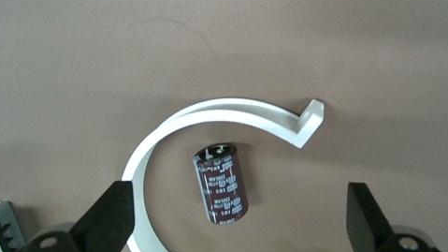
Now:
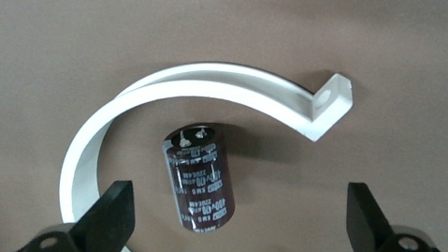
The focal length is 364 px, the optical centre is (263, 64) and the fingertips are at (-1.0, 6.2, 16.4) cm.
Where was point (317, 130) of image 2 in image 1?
[301, 140]
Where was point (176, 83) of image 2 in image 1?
[198, 114]
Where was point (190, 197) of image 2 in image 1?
[214, 196]
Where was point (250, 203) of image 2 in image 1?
[261, 203]
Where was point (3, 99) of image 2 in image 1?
[74, 136]
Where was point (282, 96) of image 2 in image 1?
[275, 118]
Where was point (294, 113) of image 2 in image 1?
[283, 129]
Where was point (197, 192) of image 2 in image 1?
[220, 192]
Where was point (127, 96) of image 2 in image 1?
[164, 126]
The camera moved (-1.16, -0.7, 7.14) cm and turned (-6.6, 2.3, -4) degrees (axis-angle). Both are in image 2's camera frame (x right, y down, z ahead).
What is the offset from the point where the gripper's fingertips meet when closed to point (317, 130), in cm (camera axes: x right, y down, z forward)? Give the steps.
In image 1: (301, 140)
Lens distortion: small
With the camera's turn undone = (301, 140) rotated by (6.6, -2.3, 4) degrees = (282, 99)
Parallax in x = 282 - 317 = -35 px
Pixels from centre = 282 - 263 = 19 px
Depth = (focal length * move right - pixels from centre * move ahead) / parallax = (364 * (-1.16) - 19 * 7.14) / (-35) = (-422.24 - 135.66) / (-35) = -557.9 / (-35) = 15.9 cm
Right of the camera = (x - centre x) * depth / focal length = (317 - 263) * 15.9 / 364 = 2.4 cm
Down from the camera = (y - centre y) * depth / focal length = (130 - 64) * 15.9 / 364 = 2.9 cm
Offset = (right, down, depth) - fingertips = (2.4, 2.9, 15.9) - (-1.0, 6.2, 16.4) = (3.4, -3.3, -0.5) cm
Between the fingers? no
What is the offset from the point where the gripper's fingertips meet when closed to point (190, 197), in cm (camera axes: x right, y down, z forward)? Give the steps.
In image 1: (214, 196)
Lens distortion: small
With the camera's turn undone = (214, 196) rotated by (6.6, -2.3, 4) degrees = (193, 147)
Parallax in y = 147 - 197 = -50 px
Pixels from centre = 147 - 64 = 83 px
Depth = (focal length * move down - pixels from centre * move ahead) / parallax = (364 * (-0.7) - 83 * 7.14) / (-50) = (-254.8 - 592.62) / (-50) = -847.42 / (-50) = 16.9 cm
Right of the camera = (x - centre x) * depth / focal length = (190 - 263) * 16.9 / 364 = -3.4 cm
Down from the camera = (y - centre y) * depth / focal length = (197 - 64) * 16.9 / 364 = 6.2 cm
Offset = (right, down, depth) - fingertips = (-3.4, 6.2, 16.9) - (-1.0, 6.2, 16.4) = (-2.4, 0.0, 0.5) cm
Between the fingers? maybe
